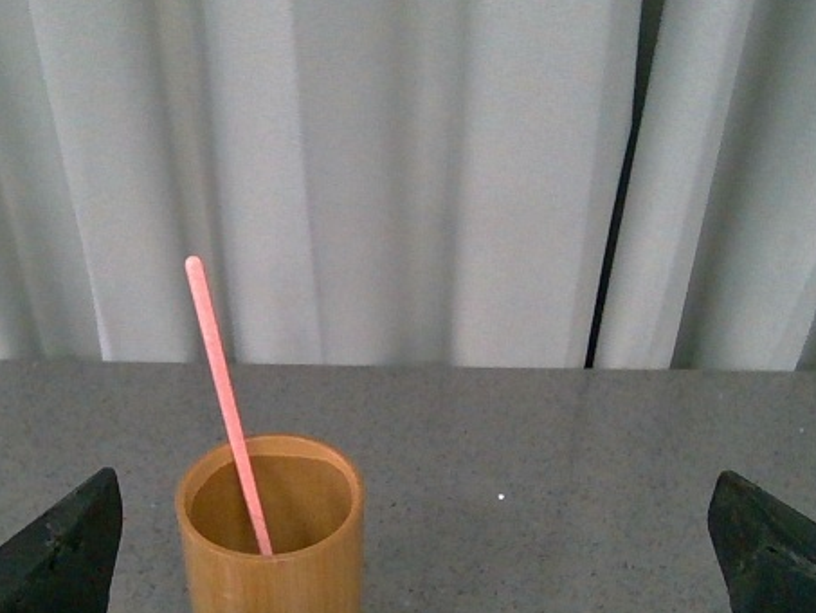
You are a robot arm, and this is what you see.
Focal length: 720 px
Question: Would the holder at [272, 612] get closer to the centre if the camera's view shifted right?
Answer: no

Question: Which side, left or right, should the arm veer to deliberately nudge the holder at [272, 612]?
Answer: left

